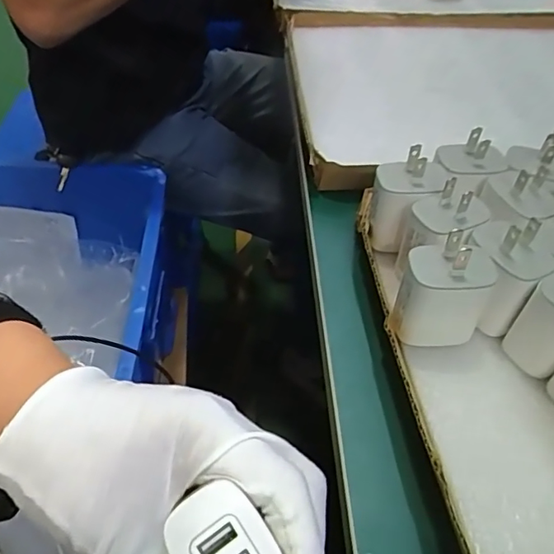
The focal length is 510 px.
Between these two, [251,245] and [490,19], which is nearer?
[490,19]

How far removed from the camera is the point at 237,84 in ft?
3.290

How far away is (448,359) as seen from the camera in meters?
0.259

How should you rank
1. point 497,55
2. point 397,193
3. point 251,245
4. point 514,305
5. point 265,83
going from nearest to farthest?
point 514,305
point 397,193
point 497,55
point 265,83
point 251,245

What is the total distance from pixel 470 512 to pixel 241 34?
1290 millimetres

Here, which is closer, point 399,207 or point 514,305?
point 514,305

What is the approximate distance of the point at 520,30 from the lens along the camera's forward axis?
49.7cm

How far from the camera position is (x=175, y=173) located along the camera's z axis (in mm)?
743

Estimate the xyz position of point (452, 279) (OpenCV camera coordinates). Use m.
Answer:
(0.080, 0.001, 0.233)

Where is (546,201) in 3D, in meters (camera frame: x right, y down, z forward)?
(0.147, -0.041, 0.277)

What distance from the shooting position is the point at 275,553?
15.7cm

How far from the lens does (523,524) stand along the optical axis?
0.665ft

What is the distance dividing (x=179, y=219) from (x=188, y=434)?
1047mm

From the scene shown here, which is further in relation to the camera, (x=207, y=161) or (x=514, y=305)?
(x=207, y=161)

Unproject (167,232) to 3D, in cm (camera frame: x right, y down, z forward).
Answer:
(-29.5, -11.9, 137.3)

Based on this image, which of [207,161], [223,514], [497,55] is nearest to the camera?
[223,514]

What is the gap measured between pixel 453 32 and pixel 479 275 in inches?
14.28

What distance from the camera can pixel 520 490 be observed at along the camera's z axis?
0.697 feet

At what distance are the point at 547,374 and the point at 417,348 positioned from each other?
2.48 inches

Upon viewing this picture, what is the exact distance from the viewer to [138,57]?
63.2 centimetres

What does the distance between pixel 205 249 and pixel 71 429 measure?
50.96 inches

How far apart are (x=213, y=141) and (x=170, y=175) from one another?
0.268ft

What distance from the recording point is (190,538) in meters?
0.156
